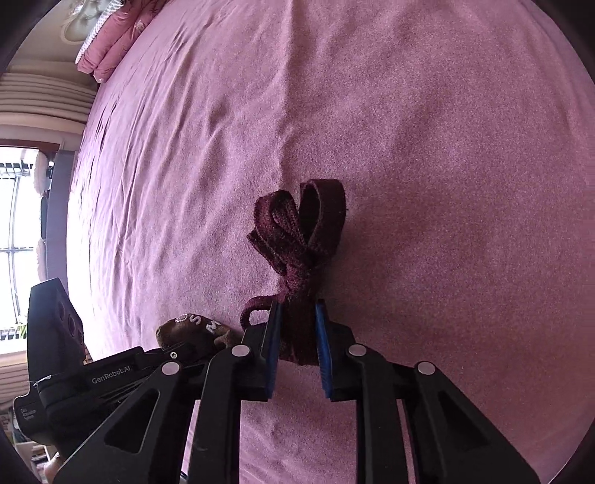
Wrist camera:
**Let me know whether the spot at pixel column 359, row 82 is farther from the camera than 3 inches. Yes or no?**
Yes

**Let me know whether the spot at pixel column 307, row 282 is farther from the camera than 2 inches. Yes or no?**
Yes

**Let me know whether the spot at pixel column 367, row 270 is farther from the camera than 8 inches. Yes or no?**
No

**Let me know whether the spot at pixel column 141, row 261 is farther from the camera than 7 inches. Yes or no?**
Yes

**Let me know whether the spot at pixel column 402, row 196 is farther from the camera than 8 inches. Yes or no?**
No

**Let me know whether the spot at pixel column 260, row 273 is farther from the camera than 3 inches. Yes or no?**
Yes

